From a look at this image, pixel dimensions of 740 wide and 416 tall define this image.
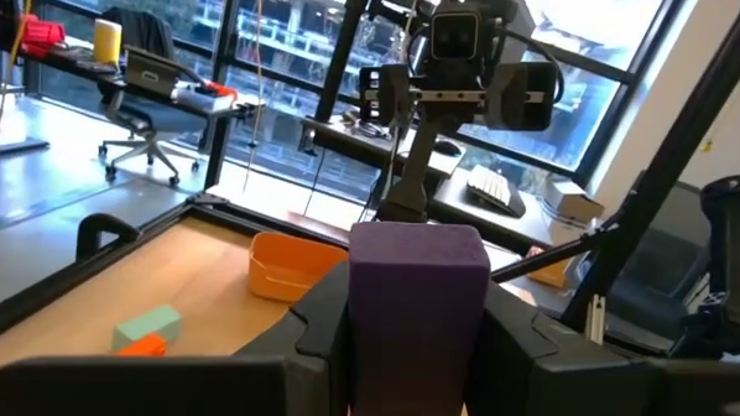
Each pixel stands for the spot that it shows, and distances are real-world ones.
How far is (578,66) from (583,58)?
0.065 m

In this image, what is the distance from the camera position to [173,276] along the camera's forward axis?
1.815ft

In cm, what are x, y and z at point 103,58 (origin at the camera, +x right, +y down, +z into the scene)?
(-133.2, -74.4, 196.7)

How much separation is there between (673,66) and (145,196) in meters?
3.754

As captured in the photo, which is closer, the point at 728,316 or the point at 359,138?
the point at 728,316

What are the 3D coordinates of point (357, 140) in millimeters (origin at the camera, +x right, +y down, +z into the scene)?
(-38, -192, 1145)

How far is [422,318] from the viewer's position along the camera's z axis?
77mm

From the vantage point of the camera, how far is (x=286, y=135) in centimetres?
351.2

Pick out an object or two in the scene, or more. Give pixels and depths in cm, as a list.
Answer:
- purple block (415,294): 7.5 cm

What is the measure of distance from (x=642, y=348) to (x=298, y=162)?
3085 mm

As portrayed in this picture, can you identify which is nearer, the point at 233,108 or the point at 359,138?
the point at 359,138

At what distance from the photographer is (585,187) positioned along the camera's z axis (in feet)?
11.312

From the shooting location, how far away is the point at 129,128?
8.926 feet

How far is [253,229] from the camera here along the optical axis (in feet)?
2.381

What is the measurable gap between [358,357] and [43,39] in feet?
8.382

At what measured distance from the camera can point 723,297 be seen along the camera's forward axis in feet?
2.284

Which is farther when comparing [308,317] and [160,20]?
[160,20]

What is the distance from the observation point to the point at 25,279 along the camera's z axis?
1.589 m
